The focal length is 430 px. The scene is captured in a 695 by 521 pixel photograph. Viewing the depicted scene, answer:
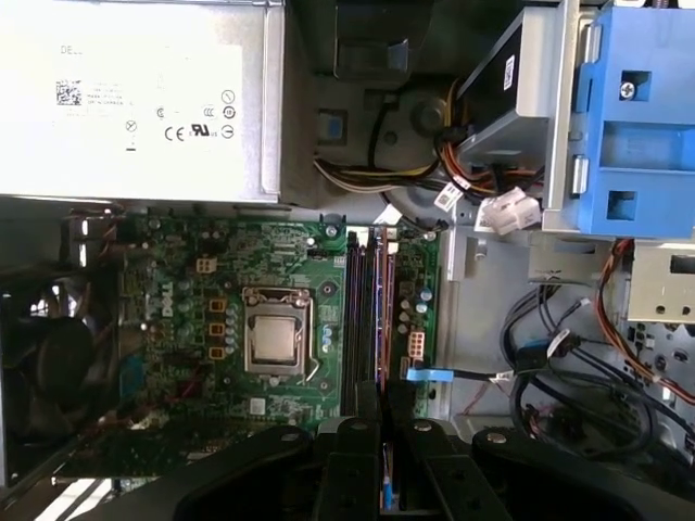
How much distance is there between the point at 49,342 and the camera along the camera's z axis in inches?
8.55

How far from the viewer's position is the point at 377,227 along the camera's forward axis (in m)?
0.325

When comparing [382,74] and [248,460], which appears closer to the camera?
[248,460]

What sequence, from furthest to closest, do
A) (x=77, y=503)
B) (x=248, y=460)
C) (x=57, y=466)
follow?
(x=77, y=503), (x=57, y=466), (x=248, y=460)

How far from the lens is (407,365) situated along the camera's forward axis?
31.8 cm

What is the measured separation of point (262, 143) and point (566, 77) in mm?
119

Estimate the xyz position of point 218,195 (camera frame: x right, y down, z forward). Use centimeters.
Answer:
(-5.3, -2.8, 17.4)

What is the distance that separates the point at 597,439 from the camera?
11.87 inches

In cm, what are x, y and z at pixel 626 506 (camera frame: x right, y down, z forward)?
(5.0, 4.3, 7.6)

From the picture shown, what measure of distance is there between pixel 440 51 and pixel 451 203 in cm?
9.4

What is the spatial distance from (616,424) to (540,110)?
243 mm

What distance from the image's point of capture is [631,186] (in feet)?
0.521

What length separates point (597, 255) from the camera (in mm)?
273

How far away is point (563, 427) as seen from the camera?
1.026 ft

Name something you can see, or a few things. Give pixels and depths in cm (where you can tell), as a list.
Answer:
- square green motherboard (174,281): 32.4 cm
- slim long memory stick (382,315)

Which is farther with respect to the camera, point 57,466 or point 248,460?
point 57,466

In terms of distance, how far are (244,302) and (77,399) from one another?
12.0 centimetres

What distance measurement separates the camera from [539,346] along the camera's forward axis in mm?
324
